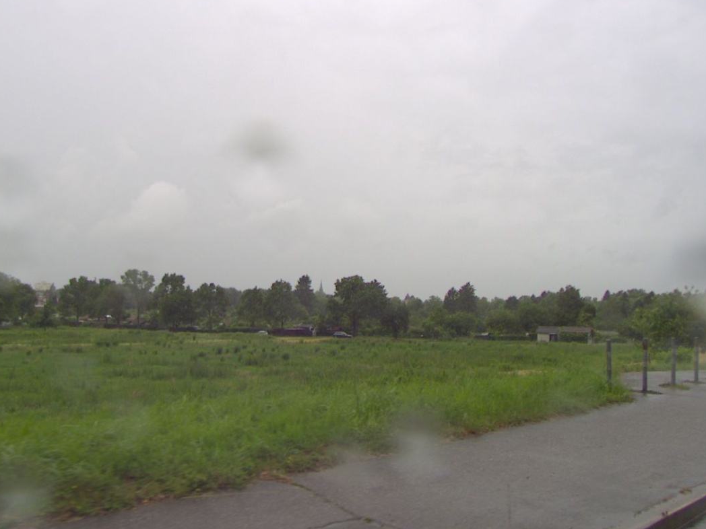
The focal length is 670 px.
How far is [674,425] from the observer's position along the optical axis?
375 inches

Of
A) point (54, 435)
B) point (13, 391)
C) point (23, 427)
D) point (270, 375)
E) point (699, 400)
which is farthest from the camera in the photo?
point (270, 375)

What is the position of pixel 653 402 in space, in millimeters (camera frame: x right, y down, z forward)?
(4579, 2099, 11335)

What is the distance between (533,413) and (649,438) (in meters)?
1.27

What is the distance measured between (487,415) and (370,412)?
62.2 inches

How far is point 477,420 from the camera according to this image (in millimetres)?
7812

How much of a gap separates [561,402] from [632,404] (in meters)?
1.99

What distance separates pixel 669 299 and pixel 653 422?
181 ft

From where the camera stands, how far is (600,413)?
10.4m

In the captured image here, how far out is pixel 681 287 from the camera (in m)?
59.0

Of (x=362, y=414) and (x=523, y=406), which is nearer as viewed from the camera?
(x=362, y=414)

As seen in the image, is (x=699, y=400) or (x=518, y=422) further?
(x=699, y=400)

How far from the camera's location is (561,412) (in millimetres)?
9487

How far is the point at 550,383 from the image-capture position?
37.1 ft

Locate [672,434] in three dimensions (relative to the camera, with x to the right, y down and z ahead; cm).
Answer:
(380, 201, 882)

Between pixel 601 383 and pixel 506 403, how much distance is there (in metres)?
3.27

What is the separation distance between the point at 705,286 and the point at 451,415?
57261 mm

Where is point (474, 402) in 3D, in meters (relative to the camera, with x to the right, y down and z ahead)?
(1.50, 1.70, 8.80)

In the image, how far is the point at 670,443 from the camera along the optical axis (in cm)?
835

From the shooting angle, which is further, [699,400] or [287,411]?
[699,400]

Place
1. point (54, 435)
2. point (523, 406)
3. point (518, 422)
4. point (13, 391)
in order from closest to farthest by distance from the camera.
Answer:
point (518, 422) → point (523, 406) → point (54, 435) → point (13, 391)

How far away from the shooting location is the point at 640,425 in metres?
9.25

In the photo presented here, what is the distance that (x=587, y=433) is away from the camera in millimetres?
8218
